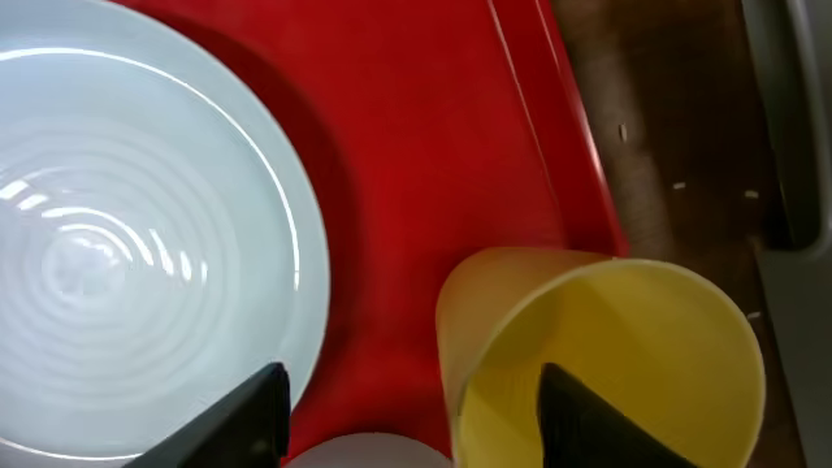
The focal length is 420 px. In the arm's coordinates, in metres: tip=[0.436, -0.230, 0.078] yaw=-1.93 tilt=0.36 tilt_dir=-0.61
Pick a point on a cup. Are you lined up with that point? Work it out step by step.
Cup: pixel (624, 351)
Spot straight below the gripper: (395, 296)
Offset right in the picture ≈ 0.071 m
Offset up in the picture ≈ -0.007 m
Picture right, in the arm's axes = (cos(yaw), sin(yaw)) = (cos(-1.93), sin(-1.93)) = (-0.352, -0.936)
Picture up, in the arm's axes = (-sin(yaw), cos(yaw)) = (0.936, -0.352)
Move = offset right × picture right + offset up × picture up = 0.071 × (-0.352, -0.936) + (-0.007) × (0.936, -0.352) = (-0.032, -0.064) m
Goal = tip + move = (0.436, -0.230) + (-0.032, -0.064) = (0.404, -0.294) m
Distance to move = √((-0.032)² + (-0.064)²) = 0.072 m
Lined up (within 0.02 m)? 0.072 ≥ 0.02, so no
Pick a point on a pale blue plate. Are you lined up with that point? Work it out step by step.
Pale blue plate: pixel (117, 247)
Spot straight below the gripper: (395, 296)
Offset right in the picture ≈ -0.106 m
Offset up in the picture ≈ 0.021 m
Picture right, in the arm's axes = (cos(yaw), sin(yaw)) = (cos(-1.93), sin(-1.93)) = (-0.352, -0.936)
Picture up, in the arm's axes = (-sin(yaw), cos(yaw)) = (0.936, -0.352)
Move = offset right × picture right + offset up × picture up = -0.106 × (-0.352, -0.936) + 0.021 × (0.936, -0.352) = (0.057, 0.092) m
Goal = tip + move = (0.436, -0.230) + (0.057, 0.092) = (0.493, -0.138) m
Distance to move = √(0.057² + 0.092²) = 0.108 m
Lined up (within 0.02 m)? 0.108 ≥ 0.02, so no
